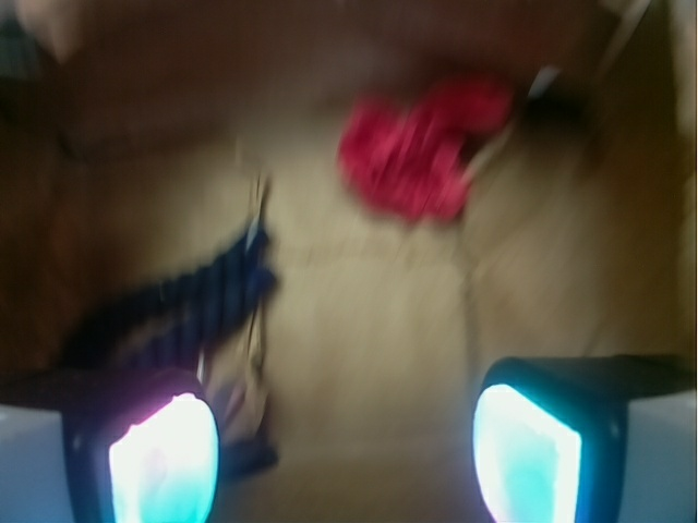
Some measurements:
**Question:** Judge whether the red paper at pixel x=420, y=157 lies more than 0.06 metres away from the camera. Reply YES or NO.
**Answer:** YES

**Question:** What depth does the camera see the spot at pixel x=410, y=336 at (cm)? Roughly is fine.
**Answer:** Around 18 centimetres.

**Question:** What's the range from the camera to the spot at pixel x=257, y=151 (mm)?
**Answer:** Around 183 millimetres.

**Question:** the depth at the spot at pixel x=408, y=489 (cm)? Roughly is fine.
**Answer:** Approximately 17 centimetres.

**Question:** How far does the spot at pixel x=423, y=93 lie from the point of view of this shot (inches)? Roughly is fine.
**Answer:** It's roughly 7 inches from the lens.

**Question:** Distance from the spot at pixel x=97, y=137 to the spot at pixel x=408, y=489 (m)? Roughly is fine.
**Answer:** 0.23 metres

